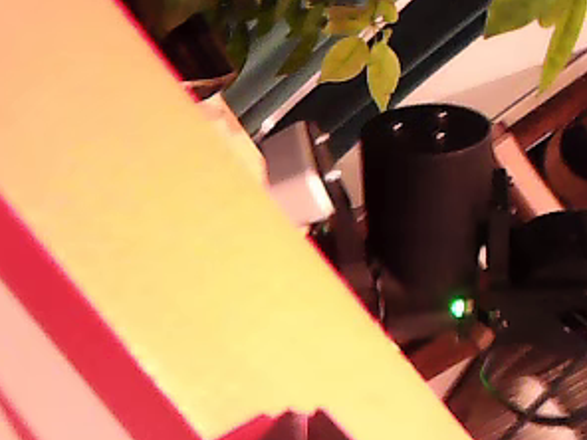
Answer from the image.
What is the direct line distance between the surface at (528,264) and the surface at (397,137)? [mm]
~82 millimetres
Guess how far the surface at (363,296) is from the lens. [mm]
~413 millimetres
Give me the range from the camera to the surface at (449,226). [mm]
~392 millimetres
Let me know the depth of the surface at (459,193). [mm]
~385 millimetres
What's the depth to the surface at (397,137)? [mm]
~390 millimetres
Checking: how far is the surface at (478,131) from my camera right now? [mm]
~385 millimetres
